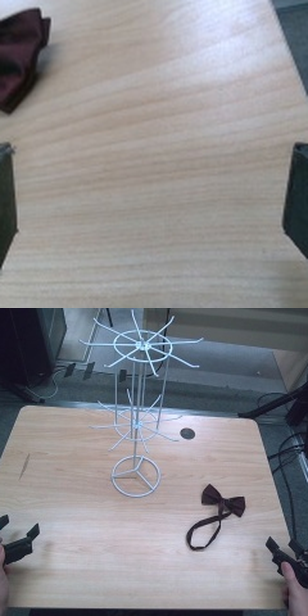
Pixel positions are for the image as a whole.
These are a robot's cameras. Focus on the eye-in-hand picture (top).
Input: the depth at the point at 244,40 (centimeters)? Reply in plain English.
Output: The image puts the point at 244,40 at a depth of 18.5 centimeters.
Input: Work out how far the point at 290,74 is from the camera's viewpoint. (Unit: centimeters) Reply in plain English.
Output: The point at 290,74 is at a depth of 16.7 centimeters.
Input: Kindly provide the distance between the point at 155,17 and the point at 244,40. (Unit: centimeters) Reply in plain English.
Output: The direct distance between the point at 155,17 and the point at 244,40 works out to 5.1 centimeters.
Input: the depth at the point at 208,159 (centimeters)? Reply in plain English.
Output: Seen from the camera, the point at 208,159 lies at a depth of 15.0 centimeters.
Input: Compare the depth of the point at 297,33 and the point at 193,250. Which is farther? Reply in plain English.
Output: Out of the point at 297,33 and the point at 193,250, the one further from the camera is the point at 297,33.
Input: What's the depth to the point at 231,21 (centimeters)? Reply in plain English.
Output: Seen from the camera, the point at 231,21 lies at a depth of 19.6 centimeters.
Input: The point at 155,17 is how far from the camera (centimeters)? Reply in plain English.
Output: The camera is separated from the point at 155,17 by 21.1 centimeters.
